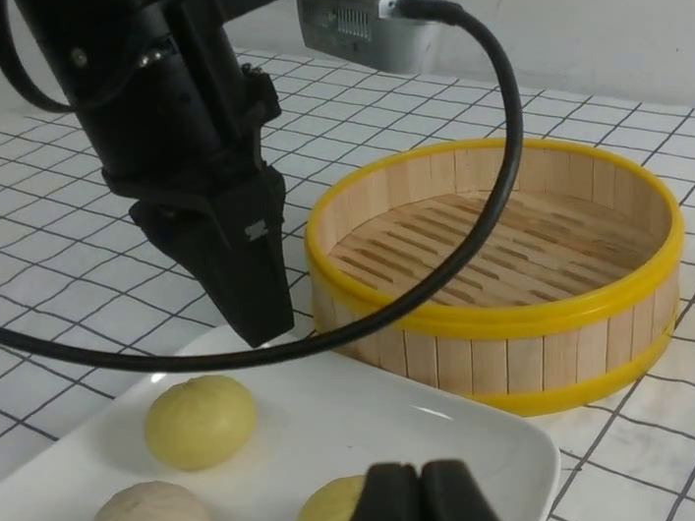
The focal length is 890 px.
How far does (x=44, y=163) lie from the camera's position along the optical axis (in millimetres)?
852

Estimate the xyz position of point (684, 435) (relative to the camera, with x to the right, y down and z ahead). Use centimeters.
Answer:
(16.9, 8.8, 44.0)

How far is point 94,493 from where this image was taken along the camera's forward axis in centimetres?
43.8

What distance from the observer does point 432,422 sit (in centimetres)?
45.1

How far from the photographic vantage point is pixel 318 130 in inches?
32.90

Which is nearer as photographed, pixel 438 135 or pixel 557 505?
pixel 557 505

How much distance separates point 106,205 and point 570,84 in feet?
1.452

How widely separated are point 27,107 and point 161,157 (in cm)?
76.4

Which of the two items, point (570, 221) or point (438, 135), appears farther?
point (438, 135)

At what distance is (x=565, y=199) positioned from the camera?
1.959 ft

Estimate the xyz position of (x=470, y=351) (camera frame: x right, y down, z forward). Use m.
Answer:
(0.062, 0.046, 0.444)

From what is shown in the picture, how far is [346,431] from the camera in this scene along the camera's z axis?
17.97 inches

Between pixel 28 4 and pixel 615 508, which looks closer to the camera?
pixel 28 4

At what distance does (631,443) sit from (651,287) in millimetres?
82

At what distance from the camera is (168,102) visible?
0.305 m

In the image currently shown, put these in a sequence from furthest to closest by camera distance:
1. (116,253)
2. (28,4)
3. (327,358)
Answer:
(116,253) > (327,358) > (28,4)

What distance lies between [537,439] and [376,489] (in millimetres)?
325

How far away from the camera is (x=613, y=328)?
452 mm

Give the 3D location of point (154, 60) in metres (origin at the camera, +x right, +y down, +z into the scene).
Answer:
(-0.063, -0.065, 0.298)

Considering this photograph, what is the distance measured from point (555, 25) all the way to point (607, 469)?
52.6 cm

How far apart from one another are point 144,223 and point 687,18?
592 millimetres

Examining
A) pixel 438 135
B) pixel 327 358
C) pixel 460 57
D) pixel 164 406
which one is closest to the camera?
pixel 164 406

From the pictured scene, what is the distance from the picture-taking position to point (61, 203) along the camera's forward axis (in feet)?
2.526
